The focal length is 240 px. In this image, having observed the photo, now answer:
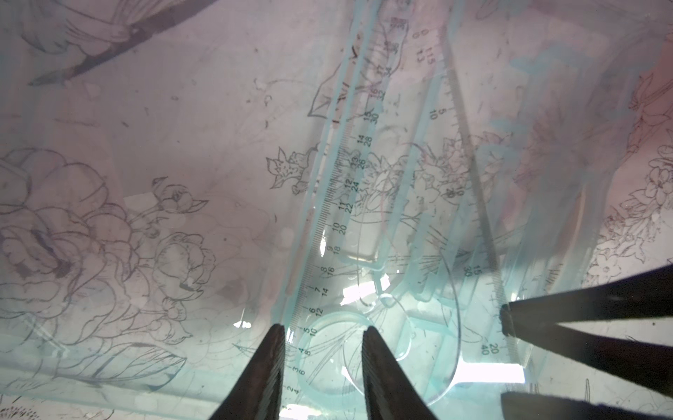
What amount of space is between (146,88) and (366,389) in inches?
5.82

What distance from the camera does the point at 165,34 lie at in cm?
10.1

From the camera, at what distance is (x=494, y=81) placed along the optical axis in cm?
12.1

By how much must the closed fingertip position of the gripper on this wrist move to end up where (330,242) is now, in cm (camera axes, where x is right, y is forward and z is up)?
(0.2, 2.6, 3.3)

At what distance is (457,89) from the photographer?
119 millimetres

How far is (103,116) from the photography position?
10.2 cm

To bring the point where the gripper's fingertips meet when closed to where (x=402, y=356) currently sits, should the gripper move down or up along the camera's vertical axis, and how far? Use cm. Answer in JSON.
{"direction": "down", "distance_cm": 2.9}

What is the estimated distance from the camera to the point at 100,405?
0.382 ft

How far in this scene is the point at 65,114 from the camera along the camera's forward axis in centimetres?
10.0

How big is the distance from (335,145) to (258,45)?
0.05 metres

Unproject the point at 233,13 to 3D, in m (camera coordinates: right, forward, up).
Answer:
(-0.041, 0.104, 0.080)

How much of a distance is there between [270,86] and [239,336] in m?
0.12

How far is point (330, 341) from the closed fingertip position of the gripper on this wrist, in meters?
0.04

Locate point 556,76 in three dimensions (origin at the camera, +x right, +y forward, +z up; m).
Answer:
(0.123, 0.125, 0.065)

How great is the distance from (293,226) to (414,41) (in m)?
0.10

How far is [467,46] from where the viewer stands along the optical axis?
0.12 metres

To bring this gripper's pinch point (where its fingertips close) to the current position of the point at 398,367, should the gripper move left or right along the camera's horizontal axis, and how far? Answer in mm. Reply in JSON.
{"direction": "right", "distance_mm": 22}

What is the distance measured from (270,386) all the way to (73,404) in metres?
0.12

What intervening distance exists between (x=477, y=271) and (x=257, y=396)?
5.04 inches

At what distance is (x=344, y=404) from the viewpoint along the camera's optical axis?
0.13 metres

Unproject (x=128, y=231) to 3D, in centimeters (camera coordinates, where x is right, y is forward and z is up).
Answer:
(-9.1, 10.9, -1.1)

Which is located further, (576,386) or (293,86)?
(576,386)

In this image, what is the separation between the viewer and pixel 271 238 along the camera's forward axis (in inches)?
4.60

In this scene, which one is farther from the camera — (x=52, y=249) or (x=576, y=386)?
(x=576, y=386)

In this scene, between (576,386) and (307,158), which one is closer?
(307,158)
